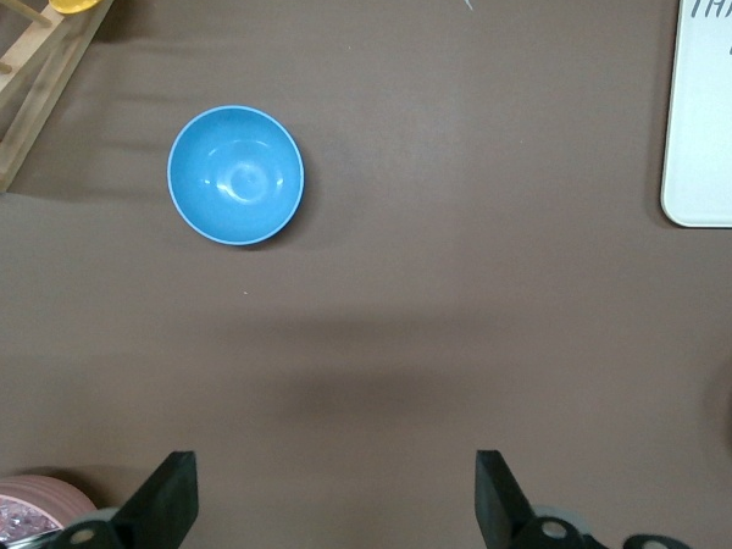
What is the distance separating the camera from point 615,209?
51.8 centimetres

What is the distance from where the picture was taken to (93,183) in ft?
1.700

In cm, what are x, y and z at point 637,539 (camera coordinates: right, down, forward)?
(5.7, 5.5, 9.6)

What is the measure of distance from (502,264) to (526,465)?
0.244m

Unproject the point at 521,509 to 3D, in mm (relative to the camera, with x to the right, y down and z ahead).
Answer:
(38, 57, 113)

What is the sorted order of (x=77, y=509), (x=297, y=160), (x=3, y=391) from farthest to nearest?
(x=3, y=391) > (x=77, y=509) > (x=297, y=160)

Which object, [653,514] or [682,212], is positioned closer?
[682,212]

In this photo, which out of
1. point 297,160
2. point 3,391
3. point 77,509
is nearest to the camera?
point 297,160

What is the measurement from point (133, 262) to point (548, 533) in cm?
52.8

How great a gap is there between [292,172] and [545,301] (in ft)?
1.028

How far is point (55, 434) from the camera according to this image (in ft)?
1.821

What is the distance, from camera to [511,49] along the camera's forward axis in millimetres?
498

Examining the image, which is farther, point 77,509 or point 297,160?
point 77,509

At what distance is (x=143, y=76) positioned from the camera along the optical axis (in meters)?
0.504

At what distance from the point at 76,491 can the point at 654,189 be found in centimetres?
73.0

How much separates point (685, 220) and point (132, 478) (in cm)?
70.4

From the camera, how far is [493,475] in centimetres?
13.0

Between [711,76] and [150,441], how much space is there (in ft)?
2.448

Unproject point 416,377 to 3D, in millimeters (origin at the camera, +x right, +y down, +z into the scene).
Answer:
(58, 119, 543)

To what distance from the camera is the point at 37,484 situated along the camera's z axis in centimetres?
50.9

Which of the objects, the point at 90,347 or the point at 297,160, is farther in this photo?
the point at 90,347

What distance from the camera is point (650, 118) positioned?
1.660 ft

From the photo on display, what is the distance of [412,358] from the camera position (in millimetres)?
540
